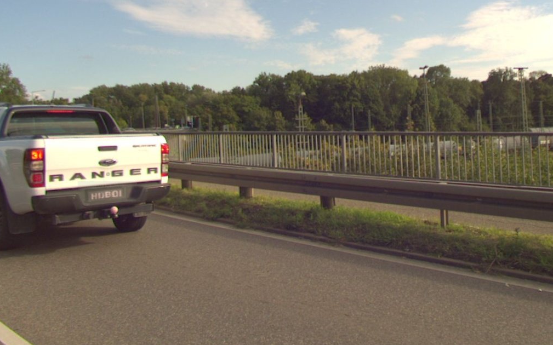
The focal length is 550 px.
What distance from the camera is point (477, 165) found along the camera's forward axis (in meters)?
10.7

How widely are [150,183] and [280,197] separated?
2.93 meters

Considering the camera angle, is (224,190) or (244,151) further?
(244,151)

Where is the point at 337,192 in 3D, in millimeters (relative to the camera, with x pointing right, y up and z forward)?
(843, -267, 7458)

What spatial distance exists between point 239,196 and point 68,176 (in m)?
3.60

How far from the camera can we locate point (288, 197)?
10.0m

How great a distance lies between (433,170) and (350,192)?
327cm

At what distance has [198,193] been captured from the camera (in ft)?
34.4

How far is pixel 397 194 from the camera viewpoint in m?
6.82

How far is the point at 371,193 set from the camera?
703 cm

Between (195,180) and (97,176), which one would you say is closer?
(97,176)

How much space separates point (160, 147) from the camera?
736cm

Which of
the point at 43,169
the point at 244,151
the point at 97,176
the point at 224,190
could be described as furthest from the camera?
the point at 244,151

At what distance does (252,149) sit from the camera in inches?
551

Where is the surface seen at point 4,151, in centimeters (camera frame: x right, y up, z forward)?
(-321, 26, 704)

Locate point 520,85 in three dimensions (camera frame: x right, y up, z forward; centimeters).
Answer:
(2996, 1026, 6347)

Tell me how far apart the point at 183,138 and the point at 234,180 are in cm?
772

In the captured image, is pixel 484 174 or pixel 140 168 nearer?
pixel 140 168

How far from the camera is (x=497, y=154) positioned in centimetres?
942

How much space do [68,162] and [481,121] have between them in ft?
146

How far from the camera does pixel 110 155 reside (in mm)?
6961

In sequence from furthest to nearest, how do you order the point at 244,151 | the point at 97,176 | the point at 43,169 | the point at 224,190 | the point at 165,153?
the point at 244,151
the point at 224,190
the point at 165,153
the point at 97,176
the point at 43,169

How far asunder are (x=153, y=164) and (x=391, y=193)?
121 inches
